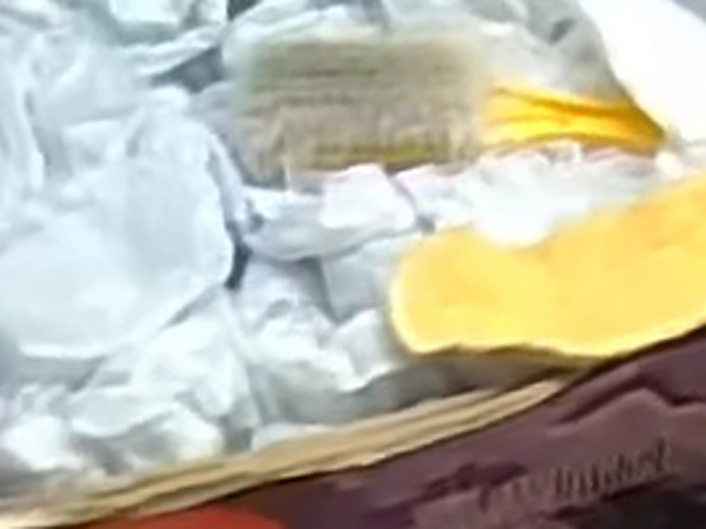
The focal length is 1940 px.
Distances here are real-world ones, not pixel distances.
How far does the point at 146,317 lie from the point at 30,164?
9.3cm

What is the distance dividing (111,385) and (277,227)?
0.11 meters

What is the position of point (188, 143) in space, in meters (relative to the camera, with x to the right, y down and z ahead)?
(-0.059, -0.044, 0.714)

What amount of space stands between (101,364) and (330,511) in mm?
89

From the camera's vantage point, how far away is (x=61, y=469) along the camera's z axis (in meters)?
0.62

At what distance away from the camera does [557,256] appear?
2.185 feet

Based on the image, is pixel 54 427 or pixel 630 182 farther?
pixel 630 182

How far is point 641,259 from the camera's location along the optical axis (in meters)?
0.65

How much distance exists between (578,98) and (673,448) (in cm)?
14.5

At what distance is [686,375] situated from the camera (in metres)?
0.64

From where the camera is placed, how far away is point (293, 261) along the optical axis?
2.321 feet

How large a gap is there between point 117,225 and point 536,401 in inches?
6.94

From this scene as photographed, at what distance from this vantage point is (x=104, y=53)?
765 millimetres

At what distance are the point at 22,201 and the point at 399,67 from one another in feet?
0.47

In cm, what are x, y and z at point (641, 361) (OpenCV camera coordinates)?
(9.5, 3.2, 63.3)

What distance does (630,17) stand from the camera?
71.0 centimetres

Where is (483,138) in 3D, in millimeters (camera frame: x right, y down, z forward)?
(48, -47, 720)

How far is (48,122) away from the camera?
0.75 metres

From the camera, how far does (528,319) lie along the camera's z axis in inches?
24.65
